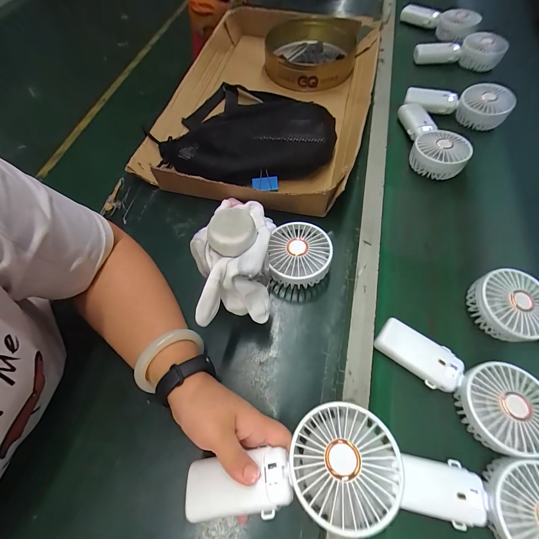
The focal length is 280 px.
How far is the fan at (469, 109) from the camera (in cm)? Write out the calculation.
Edges: (404, 103), (516, 103)
Actual span ≈ 22.5 cm
Span in pixels = 516 - 404 = 112 px
Depth = focal length * actual span / span in pixels = 280 * 22.5 / 112 = 56.2 cm
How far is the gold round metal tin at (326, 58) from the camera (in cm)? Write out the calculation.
Edges: (264, 51), (356, 51)
Actual span ≈ 20.6 cm
Span in pixels = 356 - 264 = 92 px
Depth = focal length * actual span / span in pixels = 280 * 20.6 / 92 = 62.7 cm
